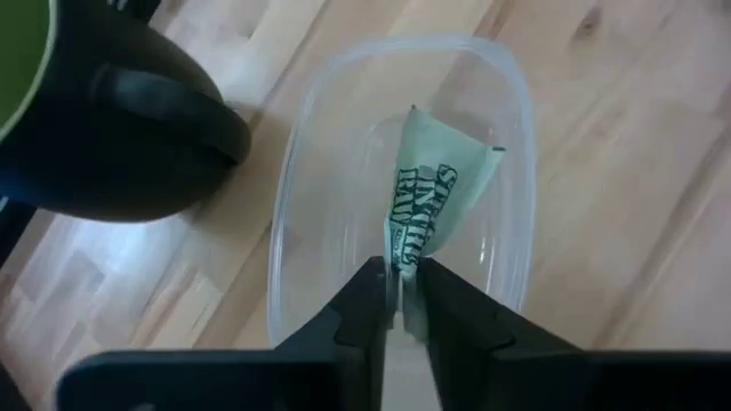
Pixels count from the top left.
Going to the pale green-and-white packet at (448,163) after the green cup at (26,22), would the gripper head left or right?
right
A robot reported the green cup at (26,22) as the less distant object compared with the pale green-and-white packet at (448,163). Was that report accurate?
no
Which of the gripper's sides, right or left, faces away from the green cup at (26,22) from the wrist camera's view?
right
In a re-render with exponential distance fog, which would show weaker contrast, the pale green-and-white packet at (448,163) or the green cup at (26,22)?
the green cup
